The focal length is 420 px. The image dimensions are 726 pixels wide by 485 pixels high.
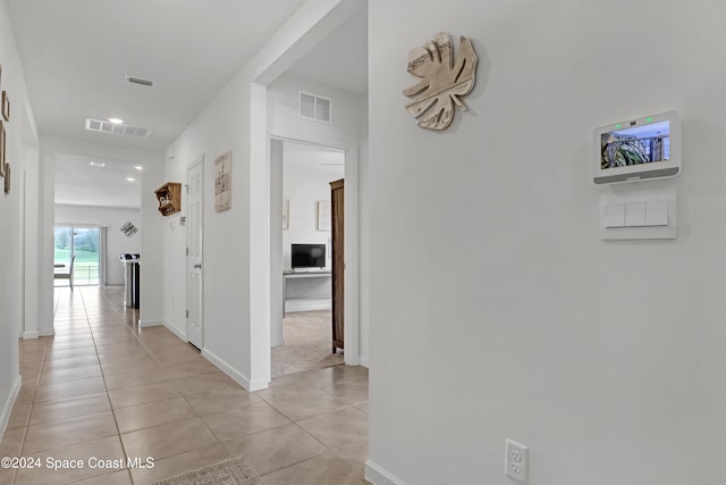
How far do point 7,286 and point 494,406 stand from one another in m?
2.95

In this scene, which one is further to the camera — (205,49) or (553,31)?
(205,49)

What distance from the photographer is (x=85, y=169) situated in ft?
24.6

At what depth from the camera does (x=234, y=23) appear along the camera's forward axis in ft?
8.98

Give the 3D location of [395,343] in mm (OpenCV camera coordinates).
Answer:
(142, 444, 1828)

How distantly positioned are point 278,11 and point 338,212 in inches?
82.4

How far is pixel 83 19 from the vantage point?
8.81ft

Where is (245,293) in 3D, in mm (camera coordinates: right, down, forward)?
(-929, 404, 3291)

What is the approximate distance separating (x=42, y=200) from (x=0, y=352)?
364 centimetres

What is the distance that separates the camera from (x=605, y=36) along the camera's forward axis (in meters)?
1.10

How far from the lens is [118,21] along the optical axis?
2699mm

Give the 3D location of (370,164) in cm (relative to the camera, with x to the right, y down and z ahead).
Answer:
(4, -38, 200)

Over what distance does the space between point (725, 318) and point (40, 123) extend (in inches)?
243

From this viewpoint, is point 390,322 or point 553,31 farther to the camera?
point 390,322

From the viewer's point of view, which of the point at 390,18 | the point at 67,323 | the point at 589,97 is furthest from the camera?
the point at 67,323

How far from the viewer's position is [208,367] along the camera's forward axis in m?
3.82

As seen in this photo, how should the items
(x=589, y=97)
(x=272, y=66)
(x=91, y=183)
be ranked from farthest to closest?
(x=91, y=183), (x=272, y=66), (x=589, y=97)

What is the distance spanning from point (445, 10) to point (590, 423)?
58.1 inches

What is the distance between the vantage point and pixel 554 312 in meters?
1.22

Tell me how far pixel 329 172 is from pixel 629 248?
263 inches

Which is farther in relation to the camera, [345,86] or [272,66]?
[345,86]

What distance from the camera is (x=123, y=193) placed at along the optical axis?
10.3 meters

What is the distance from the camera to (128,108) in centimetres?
430
